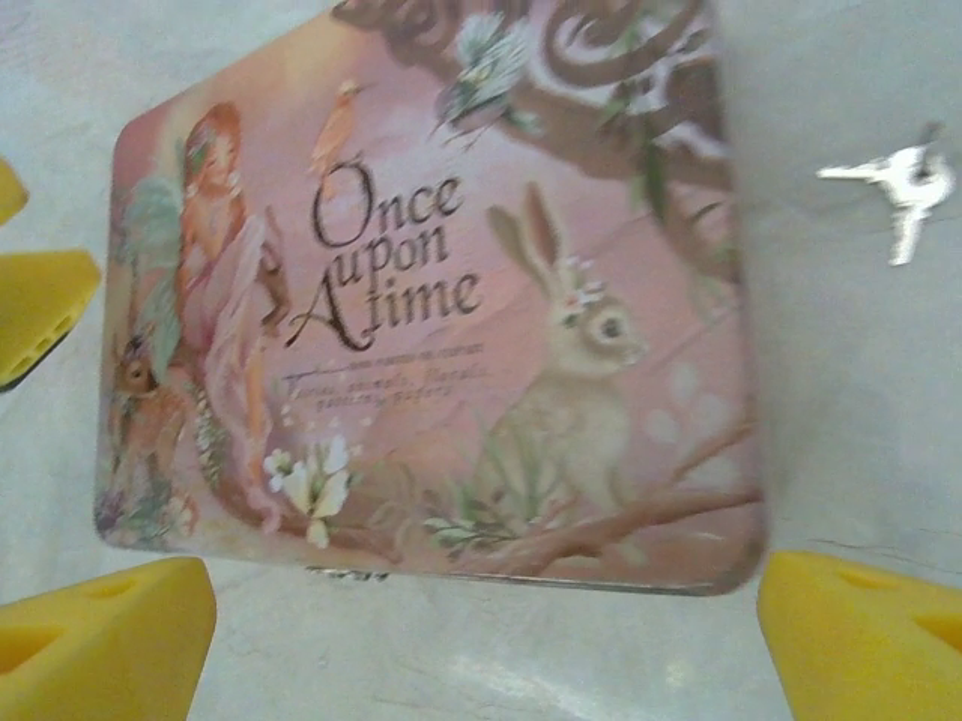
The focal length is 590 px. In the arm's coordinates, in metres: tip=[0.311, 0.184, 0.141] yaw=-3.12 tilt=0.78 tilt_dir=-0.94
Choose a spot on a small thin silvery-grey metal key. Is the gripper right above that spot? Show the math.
Small thin silvery-grey metal key: at (899, 182)
Going straight down, the gripper lands at: (586, 543)
Gap right in the picture ≈ 0.076 m
Gap up in the picture ≈ 0.100 m
Picture right, in the arm's axes = (cos(yaw), sin(yaw)) = (cos(-3.12), sin(-3.12)) = (-1.000, -0.022)
Picture up, in the arm's axes = (-sin(yaw), cos(yaw)) = (0.022, -1.000)
Move = gap right × picture right + gap up × picture up = 0.076 × (-1.000, -0.022) + 0.100 × (0.022, -1.000) = (-0.074, -0.102) m
New position = tip + move = (0.311, 0.184) + (-0.074, -0.102) = (0.237, 0.082) m
Length of the move = √((-0.074)² + (-0.102)²) = 0.126 m
Lined up (within 0.02 m)? 0.126 ≥ 0.02, so no
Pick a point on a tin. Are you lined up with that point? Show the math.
Tin: at (436, 301)
Going straight down, the gripper lands at: (586, 543)
Gap right in the picture ≈ -0.039 m
Gap up in the picture ≈ 0.062 m
Picture right, in the arm's axes = (cos(yaw), sin(yaw)) = (cos(-3.12), sin(-3.12)) = (-1.000, -0.022)
Picture up, in the arm's axes = (-sin(yaw), cos(yaw)) = (0.022, -1.000)
Move = gap right × picture right + gap up × picture up = -0.039 × (-1.000, -0.022) + 0.062 × (0.022, -1.000) = (0.040, -0.061) m
New position = tip + move = (0.311, 0.184) + (0.040, -0.061) = (0.351, 0.123) m
Length of the move = √(0.040² + (-0.061)²) = 0.073 m
Lined up (within 0.02 m)? 0.073 ≥ 0.02, so no
